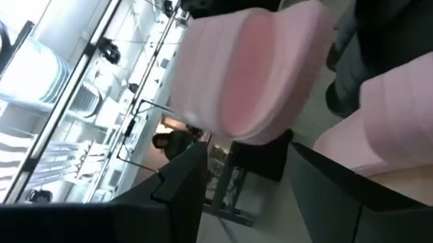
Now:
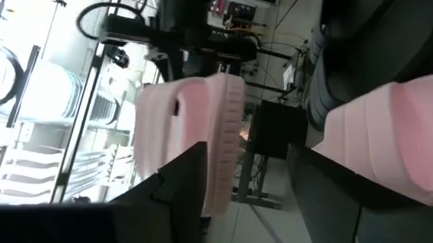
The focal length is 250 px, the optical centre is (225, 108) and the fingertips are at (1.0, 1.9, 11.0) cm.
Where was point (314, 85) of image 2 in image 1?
[343, 64]
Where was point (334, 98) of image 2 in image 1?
[368, 72]
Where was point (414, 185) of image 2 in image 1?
out of view
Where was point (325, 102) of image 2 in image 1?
[358, 75]
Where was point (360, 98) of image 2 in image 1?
[400, 67]
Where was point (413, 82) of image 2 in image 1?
out of view
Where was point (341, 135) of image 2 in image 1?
[381, 100]
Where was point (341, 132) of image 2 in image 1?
[380, 98]
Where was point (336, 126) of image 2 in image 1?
[374, 93]
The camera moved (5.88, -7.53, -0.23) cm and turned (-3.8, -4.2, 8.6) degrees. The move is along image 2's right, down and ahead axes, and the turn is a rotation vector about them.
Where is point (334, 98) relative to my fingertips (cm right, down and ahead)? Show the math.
Match in image 1: (368, 72)
Lens distortion: small
Without the rotation = (368, 72) rotated by (3.8, 4.2, -8.6) degrees = (387, 29)
Disparity in y = 29 − 98 = -69 px
Pixels from centre = 29 − 108 = -79 px
Depth = (focal length × move down − pixels from centre × move ahead) ÷ disparity = (250 × (-7.53) − (-79) × (-0.23)) ÷ (-69) = (-1882.5 − 18.17) ÷ (-69) = -1900.67 ÷ (-69) = 27.5 cm
Right of the camera = (x − centre x) × depth ÷ focal length = (334 − 225) × 27.5 ÷ 250 = 12.0 cm
Down from the camera = (y − centre y) × depth ÷ focal length = (98 − 108) × 27.5 ÷ 250 = -1.1 cm
Offset = (right, down, depth) − fingertips = (12.0, -1.1, 27.5) − (1.0, 1.9, 11.0) = (11.0, -3.0, 16.5) cm
Would closing now pinch that exact spot? no
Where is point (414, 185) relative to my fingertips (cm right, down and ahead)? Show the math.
Match in image 1: out of view, so can't triangulate
Depth ≈ 17.1 cm
Right of the camera ≈ 13.2 cm
Down from the camera ≈ 5.4 cm
Offset = (right, down, depth) − fingertips = (13.2, 5.4, 17.1) − (1.0, 1.9, 11.0) = (12.2, 3.5, 6.1) cm
Would closing now pinch that exact spot? no
